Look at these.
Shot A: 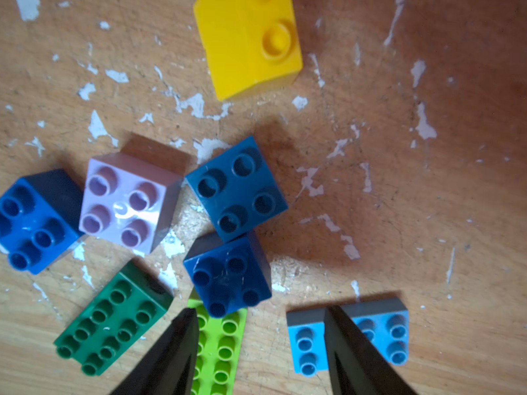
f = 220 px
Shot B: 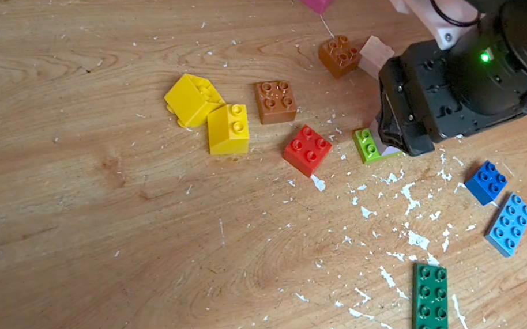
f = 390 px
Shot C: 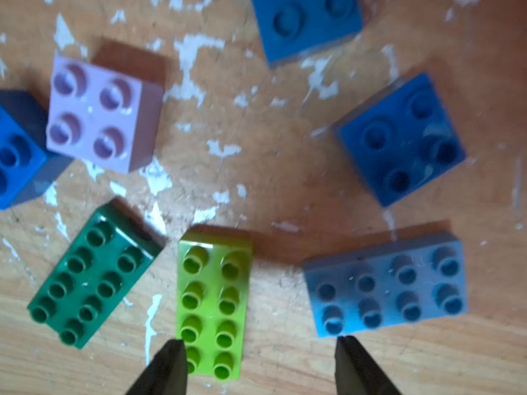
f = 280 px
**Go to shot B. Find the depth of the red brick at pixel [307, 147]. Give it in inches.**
approx. 14.1in

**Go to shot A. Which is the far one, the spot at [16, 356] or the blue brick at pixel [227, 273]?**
the spot at [16, 356]

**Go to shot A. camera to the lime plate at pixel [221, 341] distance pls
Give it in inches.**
approx. 4.8in

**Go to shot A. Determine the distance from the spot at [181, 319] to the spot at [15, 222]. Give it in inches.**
approx. 3.3in

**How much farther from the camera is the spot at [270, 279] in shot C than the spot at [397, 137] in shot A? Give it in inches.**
1.2in

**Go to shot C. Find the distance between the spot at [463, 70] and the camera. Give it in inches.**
approx. 4.2in

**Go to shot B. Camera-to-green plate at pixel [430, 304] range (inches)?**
approx. 12.6in

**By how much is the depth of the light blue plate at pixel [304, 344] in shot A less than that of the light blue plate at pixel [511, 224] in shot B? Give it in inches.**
9.2in

